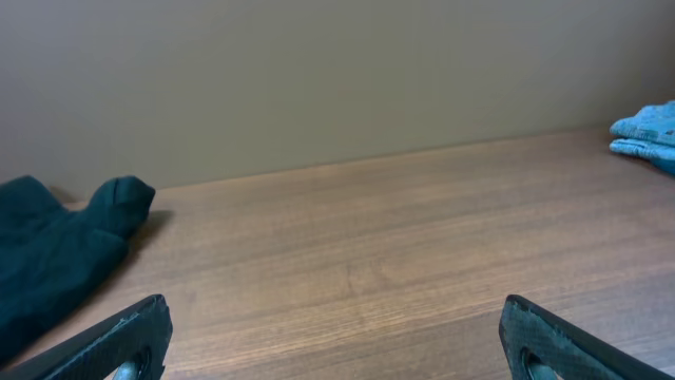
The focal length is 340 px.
Question: What's the approach distance from the fingertips to the dark fabric at column 64, row 247? Measure in cm. Use a full sentence.
Answer: Along the tool axis, the dark fabric at column 64, row 247 sits beyond the tool tip by 23.5 cm.

Question: Does the end effector need a leftward or rightward shift to align with the dark fabric at column 64, row 247? Use a full sentence.
Answer: Horizontally, the dark fabric at column 64, row 247 is offset from the gripper to the left.

